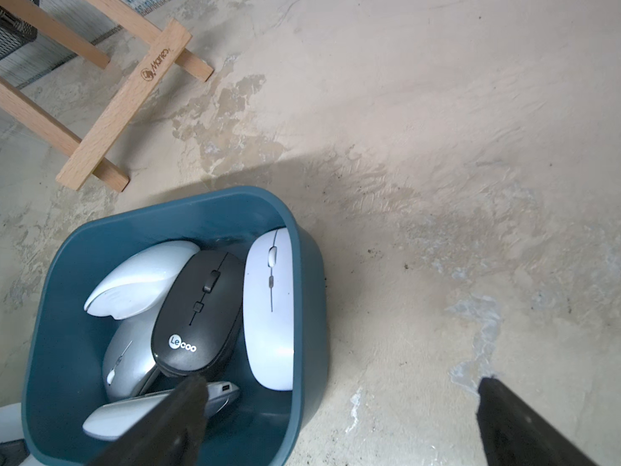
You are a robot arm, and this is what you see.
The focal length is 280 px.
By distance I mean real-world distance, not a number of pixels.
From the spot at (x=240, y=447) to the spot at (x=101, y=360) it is 0.179 meters.
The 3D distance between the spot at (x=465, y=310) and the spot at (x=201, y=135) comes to 0.306 meters.
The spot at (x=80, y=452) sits 0.220 meters from the camera.
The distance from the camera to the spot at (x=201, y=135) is 0.328 meters.
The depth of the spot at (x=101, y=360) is 0.289 meters.
